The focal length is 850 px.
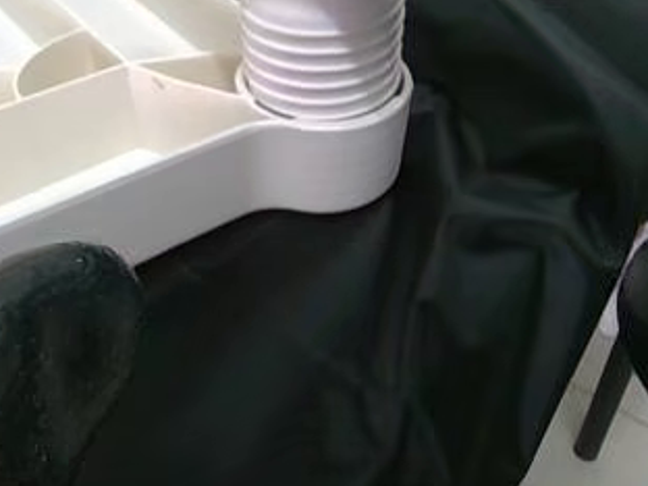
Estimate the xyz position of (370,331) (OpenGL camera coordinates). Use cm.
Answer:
(1.2, -2.1, -20.7)

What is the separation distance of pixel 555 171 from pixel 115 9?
15.9 centimetres

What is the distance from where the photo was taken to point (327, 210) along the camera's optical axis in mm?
233

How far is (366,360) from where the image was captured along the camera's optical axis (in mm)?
201

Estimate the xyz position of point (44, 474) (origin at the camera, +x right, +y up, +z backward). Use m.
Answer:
(-0.025, -0.021, -0.077)

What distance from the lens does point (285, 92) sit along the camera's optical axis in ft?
0.72

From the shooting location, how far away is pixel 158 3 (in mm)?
284

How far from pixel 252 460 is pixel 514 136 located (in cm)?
13.6

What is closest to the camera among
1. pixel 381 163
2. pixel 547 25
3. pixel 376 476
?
pixel 376 476

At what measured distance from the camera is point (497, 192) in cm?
24.6

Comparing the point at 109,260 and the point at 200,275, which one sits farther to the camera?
the point at 200,275

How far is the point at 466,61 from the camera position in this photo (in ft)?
0.95

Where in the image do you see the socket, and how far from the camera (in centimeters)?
(322, 140), 22.0 centimeters

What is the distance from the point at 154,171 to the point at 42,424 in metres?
0.13

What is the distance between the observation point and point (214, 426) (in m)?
0.19

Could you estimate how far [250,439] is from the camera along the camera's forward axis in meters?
0.18

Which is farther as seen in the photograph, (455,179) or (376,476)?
(455,179)

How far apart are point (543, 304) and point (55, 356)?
0.528 ft
